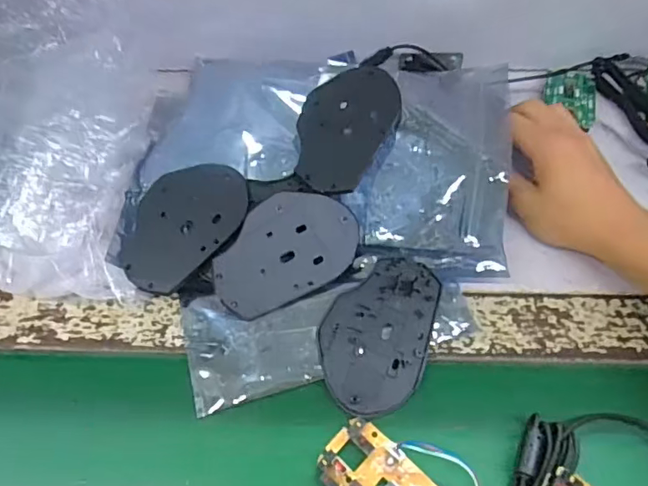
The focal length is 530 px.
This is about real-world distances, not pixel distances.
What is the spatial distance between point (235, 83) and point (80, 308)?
0.742 ft

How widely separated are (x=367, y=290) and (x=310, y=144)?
0.122m

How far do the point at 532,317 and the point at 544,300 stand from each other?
0.060ft

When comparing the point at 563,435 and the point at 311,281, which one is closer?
the point at 563,435

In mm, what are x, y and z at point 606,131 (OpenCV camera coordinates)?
(255, -101, 476)

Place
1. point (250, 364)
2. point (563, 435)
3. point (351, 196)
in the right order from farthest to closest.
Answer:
point (351, 196) > point (250, 364) > point (563, 435)

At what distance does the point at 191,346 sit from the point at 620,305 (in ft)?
1.014

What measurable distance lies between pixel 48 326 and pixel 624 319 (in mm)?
417

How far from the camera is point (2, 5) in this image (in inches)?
15.14

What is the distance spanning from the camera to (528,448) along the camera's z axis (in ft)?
1.034

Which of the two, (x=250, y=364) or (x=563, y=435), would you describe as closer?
(x=563, y=435)

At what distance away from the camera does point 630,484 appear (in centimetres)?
32.3

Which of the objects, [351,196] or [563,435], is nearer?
[563,435]

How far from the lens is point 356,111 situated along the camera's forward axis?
0.416m

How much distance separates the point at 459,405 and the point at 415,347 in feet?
0.185

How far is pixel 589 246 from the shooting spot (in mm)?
372

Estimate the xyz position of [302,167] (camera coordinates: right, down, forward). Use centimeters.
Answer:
(-1.6, -5.8, 40.3)

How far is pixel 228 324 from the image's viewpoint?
380 millimetres

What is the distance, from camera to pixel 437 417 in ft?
1.222

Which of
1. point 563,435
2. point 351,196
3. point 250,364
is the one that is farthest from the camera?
point 351,196

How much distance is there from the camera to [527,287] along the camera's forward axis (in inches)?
15.37

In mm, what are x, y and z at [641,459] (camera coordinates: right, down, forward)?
(198, 135, 329)

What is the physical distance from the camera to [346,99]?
16.49 inches
